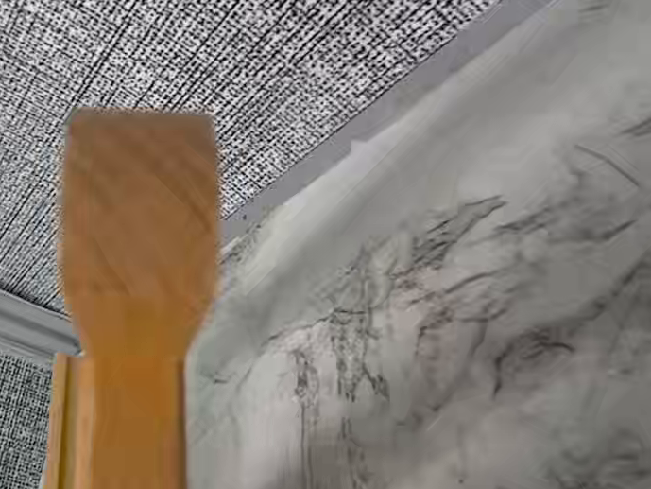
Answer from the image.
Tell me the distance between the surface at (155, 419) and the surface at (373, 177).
roughly 244mm
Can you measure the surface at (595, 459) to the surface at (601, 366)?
Around 23mm, point to point.
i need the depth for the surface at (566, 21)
Depth: 248mm.
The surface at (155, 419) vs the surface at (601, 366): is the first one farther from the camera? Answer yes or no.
no
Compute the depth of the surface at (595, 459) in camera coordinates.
The depth is 182mm.
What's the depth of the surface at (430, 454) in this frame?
Close to 222mm.
